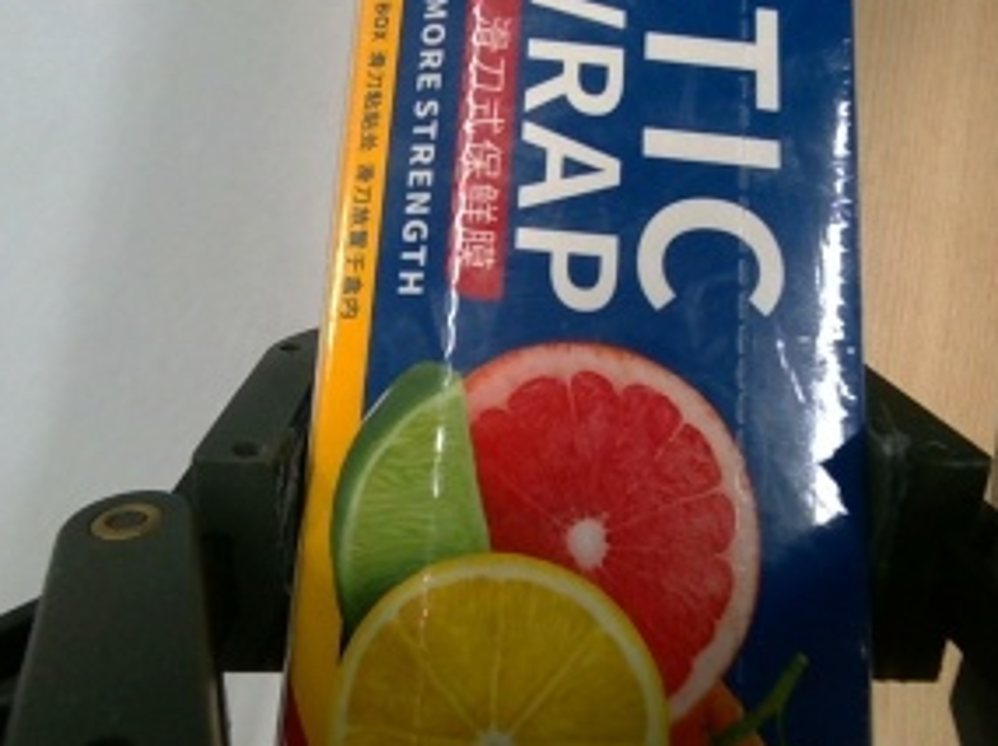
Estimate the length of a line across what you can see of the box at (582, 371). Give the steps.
Actual span ≈ 5.5 cm
Edges: (320, 371), (859, 371)
Span in pixels = 859 - 320 = 539 px
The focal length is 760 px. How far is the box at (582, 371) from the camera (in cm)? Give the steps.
Depth = focal length · actual span / span in pixels = 760 · 5.5 / 539 = 7.8 cm
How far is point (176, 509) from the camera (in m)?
0.072
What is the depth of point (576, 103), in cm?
8.2
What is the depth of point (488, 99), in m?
0.082
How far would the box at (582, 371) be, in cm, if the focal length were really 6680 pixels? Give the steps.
Depth = focal length · actual span / span in pixels = 6680 · 5.5 / 539 = 68.2 cm
